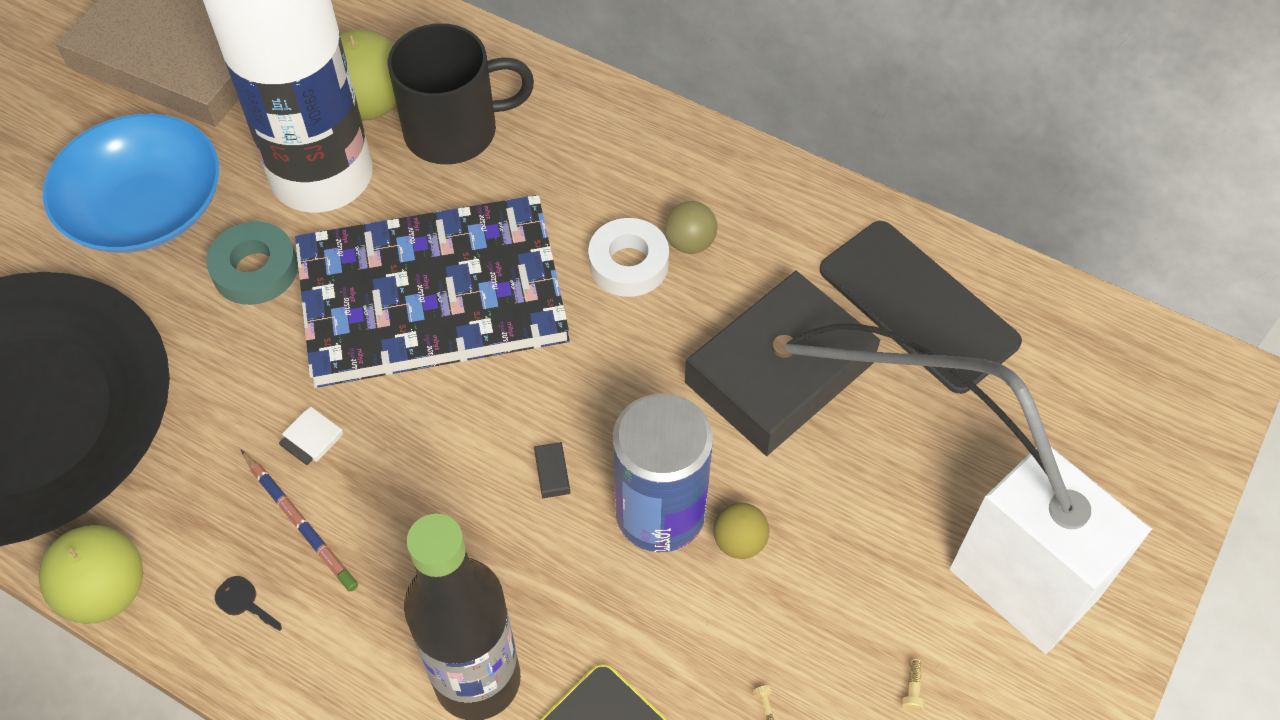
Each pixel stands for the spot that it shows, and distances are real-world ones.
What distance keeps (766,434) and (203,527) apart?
0.415 m

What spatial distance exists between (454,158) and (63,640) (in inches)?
35.26

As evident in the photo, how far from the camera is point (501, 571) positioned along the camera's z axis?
0.988m

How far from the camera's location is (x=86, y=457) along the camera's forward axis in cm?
103.0

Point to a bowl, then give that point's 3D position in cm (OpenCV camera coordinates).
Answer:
(131,183), at (-42.9, -14.9, 116.7)

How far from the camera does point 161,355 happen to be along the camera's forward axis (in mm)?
1056

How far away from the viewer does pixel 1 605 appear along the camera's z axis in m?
1.699

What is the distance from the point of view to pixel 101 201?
3.794 ft

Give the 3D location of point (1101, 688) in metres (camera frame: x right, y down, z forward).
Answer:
(0.315, 0.224, 0.944)

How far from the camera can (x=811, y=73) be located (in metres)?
1.452

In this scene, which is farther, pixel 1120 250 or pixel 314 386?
pixel 1120 250

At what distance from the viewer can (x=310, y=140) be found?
1.081m

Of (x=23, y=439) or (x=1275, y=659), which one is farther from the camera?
(x=1275, y=659)

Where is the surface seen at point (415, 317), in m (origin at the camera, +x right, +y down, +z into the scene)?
(-0.176, -0.033, 1.081)

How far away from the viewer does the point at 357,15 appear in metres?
1.275

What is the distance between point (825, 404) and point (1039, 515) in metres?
0.221

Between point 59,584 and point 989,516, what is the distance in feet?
2.022

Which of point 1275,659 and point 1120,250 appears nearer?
point 1120,250
